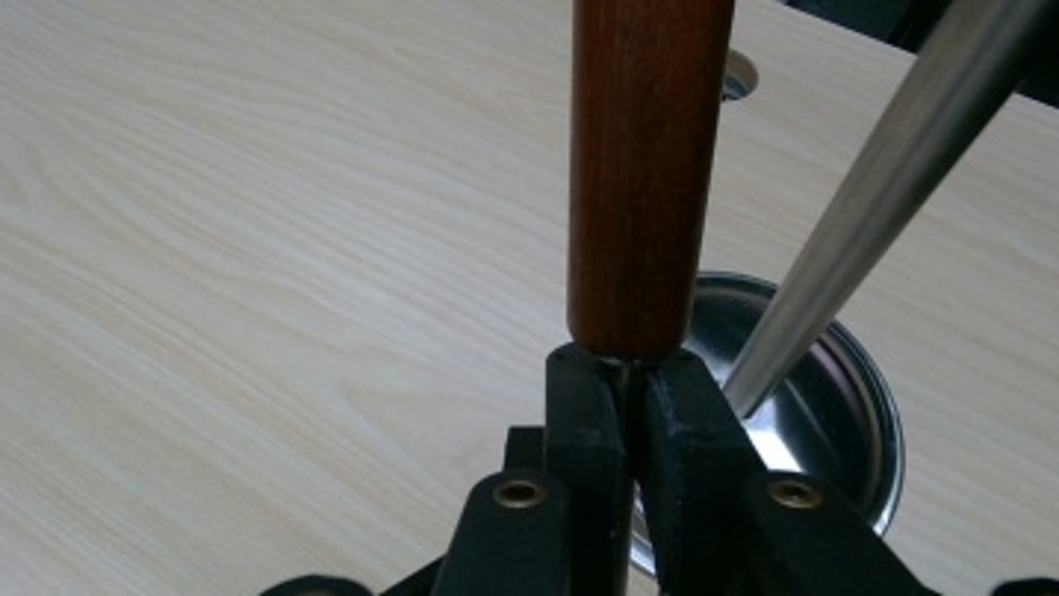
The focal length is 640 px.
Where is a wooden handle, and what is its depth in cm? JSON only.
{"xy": [647, 42], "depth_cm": 7.0}
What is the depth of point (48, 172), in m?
0.32
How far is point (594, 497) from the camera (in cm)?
7.6
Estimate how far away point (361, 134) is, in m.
0.34
